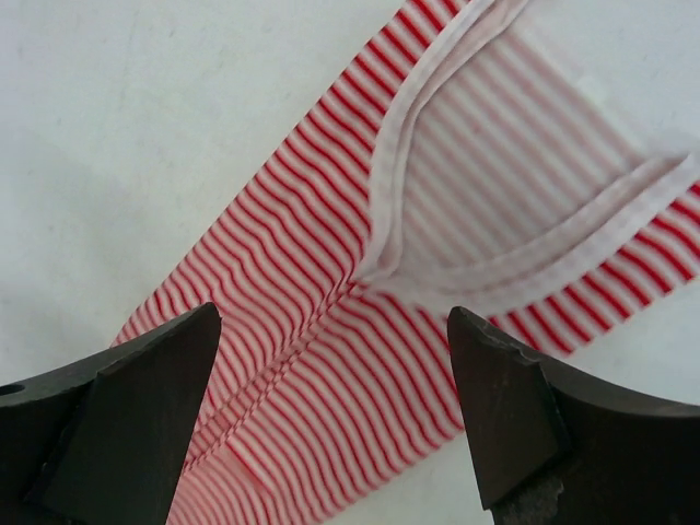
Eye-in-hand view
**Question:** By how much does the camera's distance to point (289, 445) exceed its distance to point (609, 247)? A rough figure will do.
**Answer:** 82 millimetres.

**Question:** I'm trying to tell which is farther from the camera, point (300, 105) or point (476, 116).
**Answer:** Point (300, 105).

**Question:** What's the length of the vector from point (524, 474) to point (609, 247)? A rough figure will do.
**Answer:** 153 millimetres.

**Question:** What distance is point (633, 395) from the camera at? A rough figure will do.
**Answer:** 74 millimetres.

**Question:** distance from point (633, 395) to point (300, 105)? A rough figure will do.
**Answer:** 221 millimetres.

